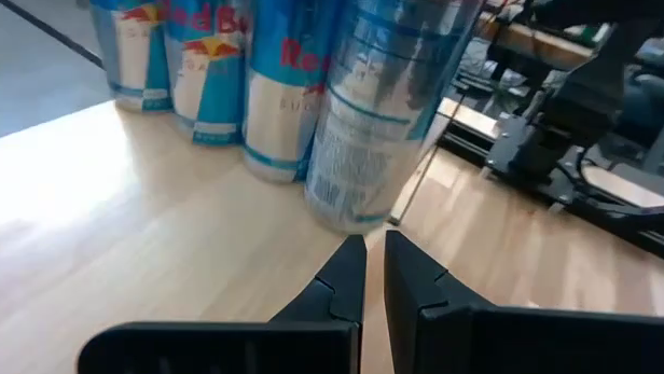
Work out which of the surface at (569, 197) and the surface at (611, 59) is closer to the camera. the surface at (611, 59)
Work out which of the surface at (144, 167) and the surface at (372, 119) is closer to the camera. the surface at (372, 119)
Work out which of the surface at (579, 102) and the surface at (215, 70) is closer to the camera. the surface at (215, 70)
What is the distance between the surface at (144, 167) and the surface at (67, 97), measured point to point? 204.2 centimetres
How far off is the surface at (67, 97) from whoever took this picture? 176.3 centimetres
Could you work out the distance between the surface at (579, 102) and the surface at (569, 197)? 13.9 centimetres
